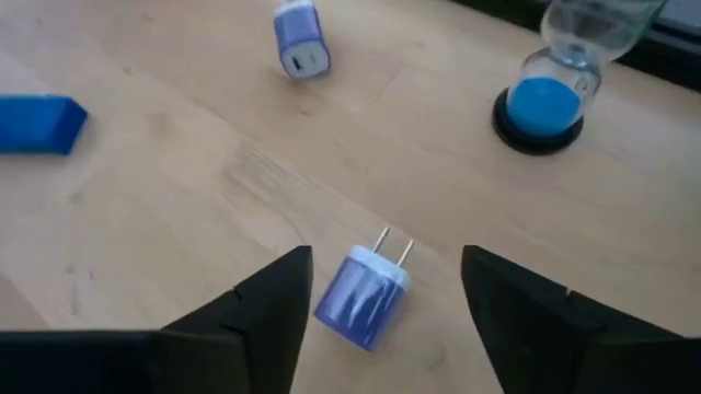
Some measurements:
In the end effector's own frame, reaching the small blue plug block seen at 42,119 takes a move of 20.1 cm left, 2.5 cm up and 12.2 cm forward.
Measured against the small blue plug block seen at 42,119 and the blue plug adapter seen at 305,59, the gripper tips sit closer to the blue plug adapter.
